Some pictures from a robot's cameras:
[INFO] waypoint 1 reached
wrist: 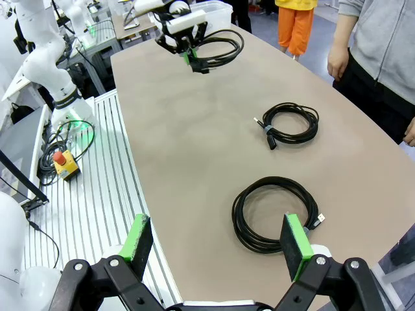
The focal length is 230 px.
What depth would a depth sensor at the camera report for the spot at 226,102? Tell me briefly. Somewhere near 62.9 cm.
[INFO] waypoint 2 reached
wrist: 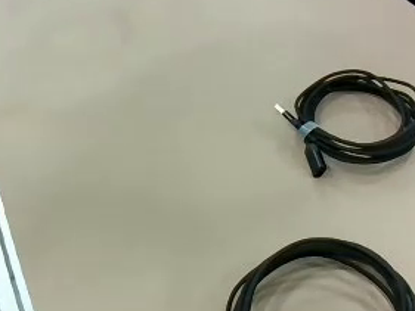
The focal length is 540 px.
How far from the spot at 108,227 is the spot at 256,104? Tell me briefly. Close to 21.7 cm.
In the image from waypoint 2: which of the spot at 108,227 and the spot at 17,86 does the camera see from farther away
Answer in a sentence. The farther one is the spot at 17,86.
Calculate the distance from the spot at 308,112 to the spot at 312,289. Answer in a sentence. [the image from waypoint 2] I'd say 20.3 cm.
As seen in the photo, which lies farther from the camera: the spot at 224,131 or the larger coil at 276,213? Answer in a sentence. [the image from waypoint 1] That's the spot at 224,131.
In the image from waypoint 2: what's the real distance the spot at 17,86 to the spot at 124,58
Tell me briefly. Roughly 14.7 cm in a straight line.
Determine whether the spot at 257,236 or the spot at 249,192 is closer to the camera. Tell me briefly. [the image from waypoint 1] The spot at 257,236.
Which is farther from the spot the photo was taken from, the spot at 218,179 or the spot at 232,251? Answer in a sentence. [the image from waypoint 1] The spot at 218,179 is farther.
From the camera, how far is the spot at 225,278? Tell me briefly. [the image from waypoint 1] Roughly 35.8 cm.
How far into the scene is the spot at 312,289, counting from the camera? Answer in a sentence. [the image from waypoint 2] The depth is 43.6 cm.
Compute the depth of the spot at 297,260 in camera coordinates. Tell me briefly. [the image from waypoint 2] About 45.7 cm.
